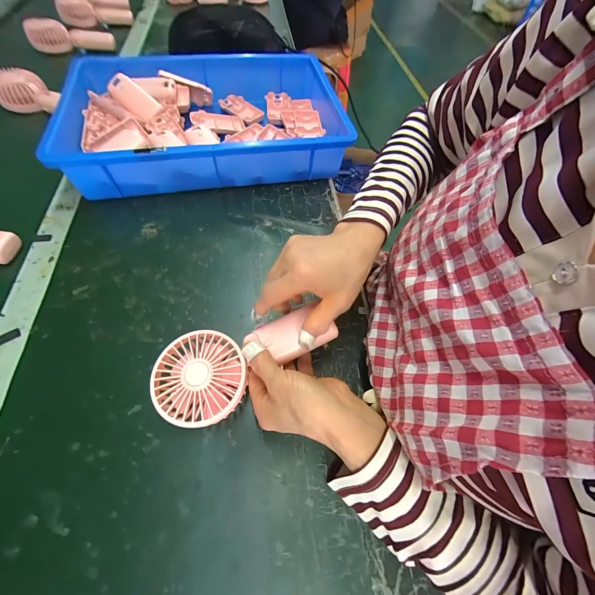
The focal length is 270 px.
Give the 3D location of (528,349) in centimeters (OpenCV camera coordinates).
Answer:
(12.3, 2.8, 14.2)

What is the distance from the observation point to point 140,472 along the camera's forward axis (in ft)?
0.816

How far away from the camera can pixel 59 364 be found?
0.952 feet

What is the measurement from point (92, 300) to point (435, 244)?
382mm

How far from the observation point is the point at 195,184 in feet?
1.396

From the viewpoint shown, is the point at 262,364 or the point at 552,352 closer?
the point at 552,352

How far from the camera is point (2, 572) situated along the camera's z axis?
0.211 meters

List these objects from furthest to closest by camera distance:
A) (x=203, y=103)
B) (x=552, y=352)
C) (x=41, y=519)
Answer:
1. (x=203, y=103)
2. (x=41, y=519)
3. (x=552, y=352)

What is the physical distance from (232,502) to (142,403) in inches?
5.21

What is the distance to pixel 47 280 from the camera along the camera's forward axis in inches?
13.41

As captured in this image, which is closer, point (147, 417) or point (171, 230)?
point (147, 417)

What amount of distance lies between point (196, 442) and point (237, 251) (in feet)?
0.790

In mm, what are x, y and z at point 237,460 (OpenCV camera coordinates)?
(-57, 157, 258)

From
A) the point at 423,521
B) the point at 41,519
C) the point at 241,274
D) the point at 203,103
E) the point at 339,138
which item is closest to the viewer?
the point at 423,521

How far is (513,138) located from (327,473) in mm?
307

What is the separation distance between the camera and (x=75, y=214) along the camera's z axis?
0.397 m

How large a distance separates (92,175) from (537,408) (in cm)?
51.6

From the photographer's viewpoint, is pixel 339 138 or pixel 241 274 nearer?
pixel 241 274

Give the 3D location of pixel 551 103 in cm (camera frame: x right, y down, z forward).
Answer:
(15.3, -11.7, 16.2)

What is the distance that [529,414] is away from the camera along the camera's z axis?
0.439 feet

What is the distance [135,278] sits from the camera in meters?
0.349

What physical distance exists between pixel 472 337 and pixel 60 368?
38.7 cm

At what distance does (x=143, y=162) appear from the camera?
36.4 centimetres
